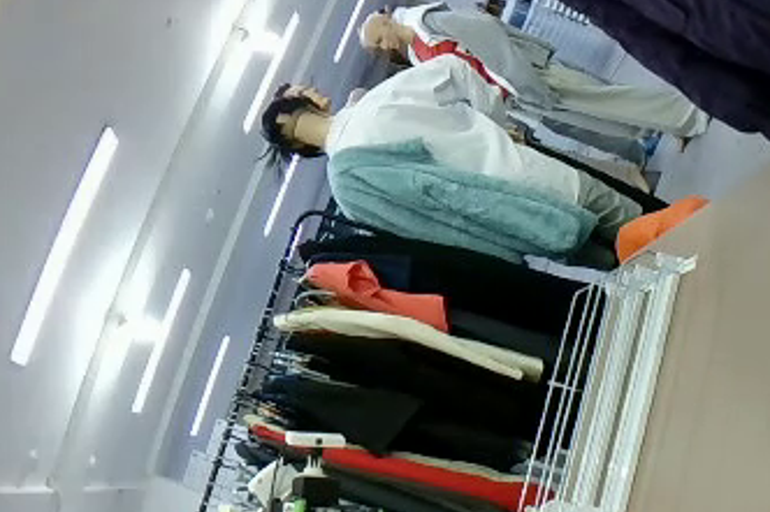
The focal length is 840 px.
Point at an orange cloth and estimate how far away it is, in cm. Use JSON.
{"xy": [351, 281], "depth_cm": 197.1}
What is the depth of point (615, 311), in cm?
126.5
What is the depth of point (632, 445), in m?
0.976
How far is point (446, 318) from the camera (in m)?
2.050
